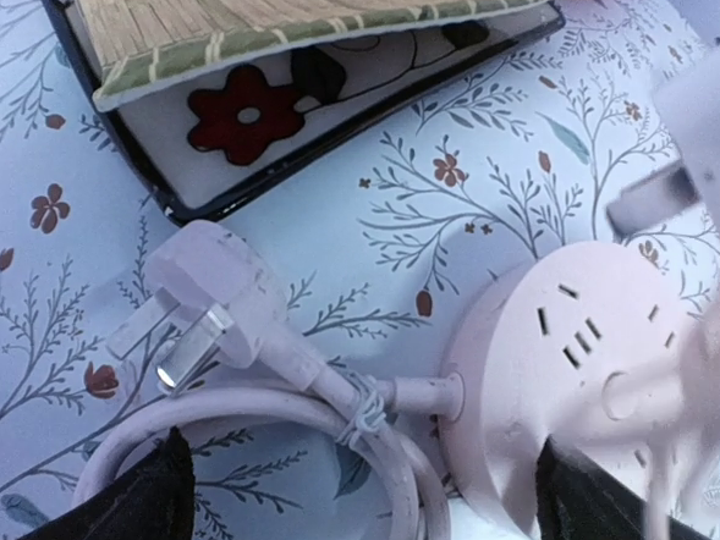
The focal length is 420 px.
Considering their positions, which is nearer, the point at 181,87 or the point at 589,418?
the point at 589,418

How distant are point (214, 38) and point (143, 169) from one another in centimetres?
4.1

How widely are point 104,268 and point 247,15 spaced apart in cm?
8.9

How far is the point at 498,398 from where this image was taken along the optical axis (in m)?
0.098

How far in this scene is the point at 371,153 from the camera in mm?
142

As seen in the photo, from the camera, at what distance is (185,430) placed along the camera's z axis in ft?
0.348

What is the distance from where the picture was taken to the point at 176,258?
87mm

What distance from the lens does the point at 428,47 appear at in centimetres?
14.2

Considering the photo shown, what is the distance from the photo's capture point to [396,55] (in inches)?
5.42

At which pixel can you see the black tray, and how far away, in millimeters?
(251, 116), 123 millimeters

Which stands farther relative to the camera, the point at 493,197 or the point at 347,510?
the point at 493,197

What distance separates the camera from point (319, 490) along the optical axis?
0.360 feet

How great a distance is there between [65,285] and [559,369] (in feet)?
0.487

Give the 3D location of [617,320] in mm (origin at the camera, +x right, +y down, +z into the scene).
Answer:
(79, 16, 111)

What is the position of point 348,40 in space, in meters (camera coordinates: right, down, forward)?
(-0.004, -0.086, 0.141)

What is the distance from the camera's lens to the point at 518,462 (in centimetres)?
9.4

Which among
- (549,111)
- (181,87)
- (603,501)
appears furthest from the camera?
(549,111)

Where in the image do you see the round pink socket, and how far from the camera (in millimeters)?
(575, 373), 104 millimeters

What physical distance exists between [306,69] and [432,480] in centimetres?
13.8
